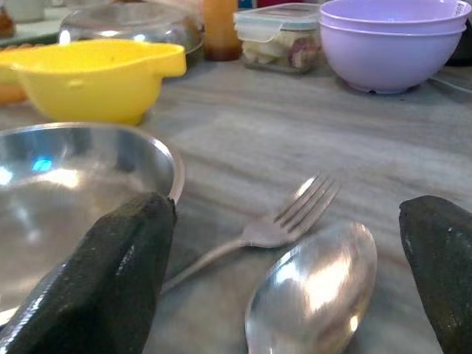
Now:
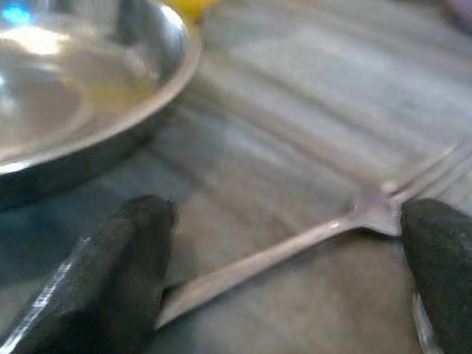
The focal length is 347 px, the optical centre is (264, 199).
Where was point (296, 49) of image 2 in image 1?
[214, 130]
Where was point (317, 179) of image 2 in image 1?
[222, 220]
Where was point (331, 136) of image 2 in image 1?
[236, 188]
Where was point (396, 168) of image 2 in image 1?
[283, 201]
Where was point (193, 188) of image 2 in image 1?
hidden
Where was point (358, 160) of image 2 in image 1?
[254, 201]
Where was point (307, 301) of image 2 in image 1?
[207, 298]
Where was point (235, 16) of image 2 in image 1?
[167, 115]
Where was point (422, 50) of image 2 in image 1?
[315, 112]
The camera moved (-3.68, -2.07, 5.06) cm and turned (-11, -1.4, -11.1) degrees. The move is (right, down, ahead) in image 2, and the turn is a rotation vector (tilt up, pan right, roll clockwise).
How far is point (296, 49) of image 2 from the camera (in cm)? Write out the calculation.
Same point in image 1: (214, 130)
Lens distortion: small
Corrected for the turn = (214, 130) rotated by (11, 1.4, 11.1) degrees = (242, 50)
Shift in x = 242 - 296 = -54 px
Pixels from centre = 242 - 264 = -22 px
Depth = (focal length * move right - pixels from centre * move ahead) / shift = (347 * (-3.68) - (-22) * 5.06) / (-54) = (-1276.96 - (-111.32)) / (-54) = -1165.64 / (-54) = 21.6 cm
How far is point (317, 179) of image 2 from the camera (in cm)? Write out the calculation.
Same point in image 1: (222, 220)
Lens distortion: small
Corrected for the turn = (222, 220) rotated by (11, 1.4, 11.1) degrees = (233, 146)
Shift in x = 233 - 317 = -84 px
Pixels from centre = 233 - 264 = -31 px
Depth = (focal length * move right - pixels from centre * move ahead) / shift = (347 * (-3.68) - (-31) * 5.06) / (-84) = (-1276.96 - (-156.86)) / (-84) = -1120.1 / (-84) = 13.3 cm
